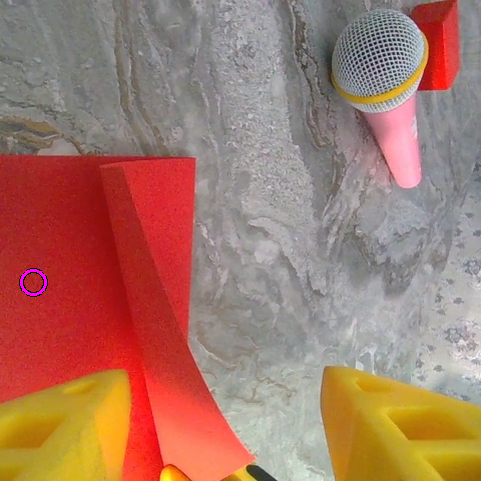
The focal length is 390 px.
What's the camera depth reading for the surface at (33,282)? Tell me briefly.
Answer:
I'd estimate 133 millimeters.
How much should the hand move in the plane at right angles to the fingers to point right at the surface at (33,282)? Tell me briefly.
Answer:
Jog 64 millimeters left and 2 millimeters up.
